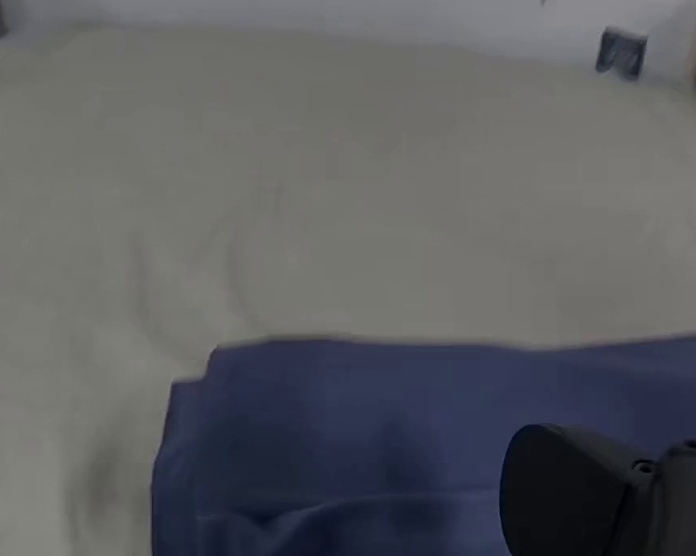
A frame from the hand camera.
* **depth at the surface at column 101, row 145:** 424mm
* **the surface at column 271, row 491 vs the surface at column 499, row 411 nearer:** the surface at column 271, row 491
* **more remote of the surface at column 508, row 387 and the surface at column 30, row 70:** the surface at column 30, row 70
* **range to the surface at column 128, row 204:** 353mm
